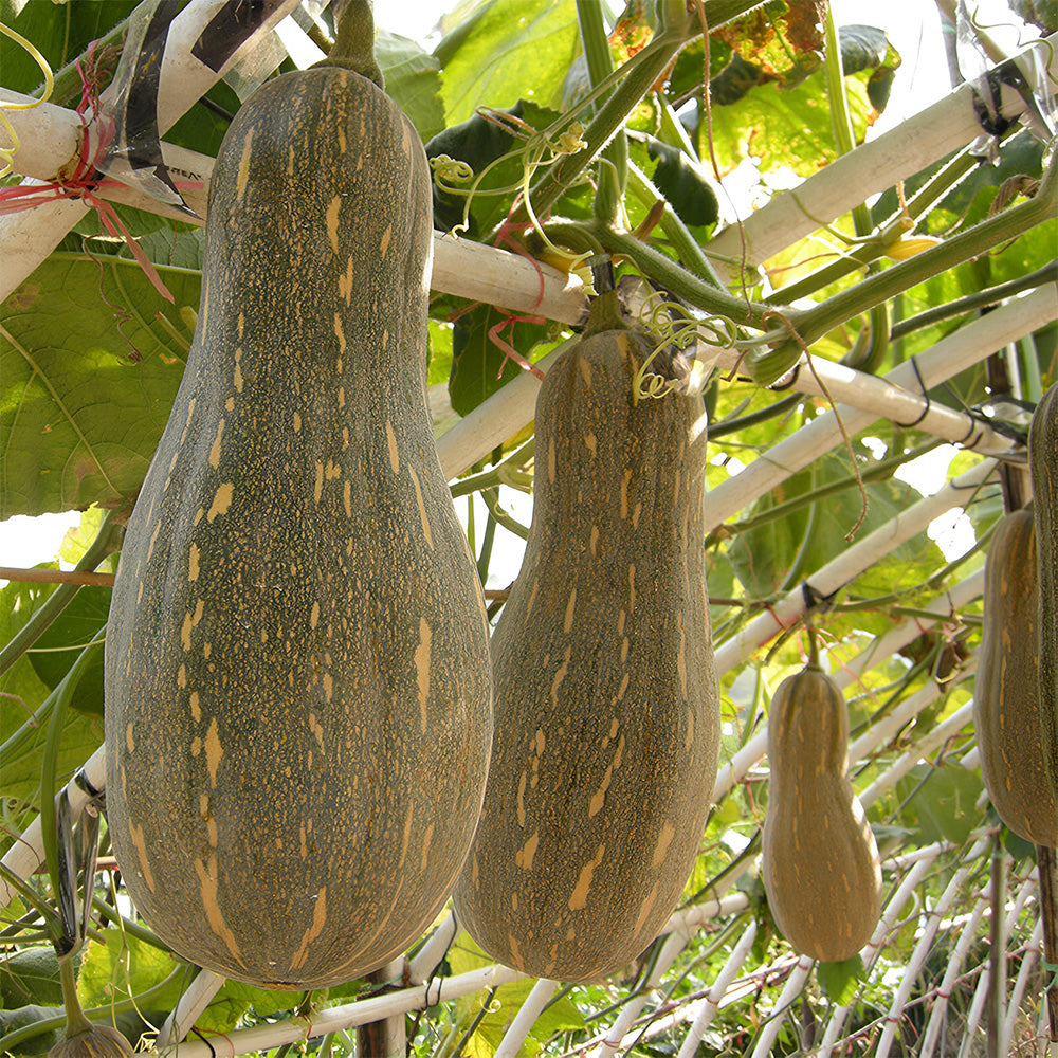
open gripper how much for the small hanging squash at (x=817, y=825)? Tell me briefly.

That'd be about 0.3 ft.

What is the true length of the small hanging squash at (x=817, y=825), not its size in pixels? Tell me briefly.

Roughly 1.0 ft.

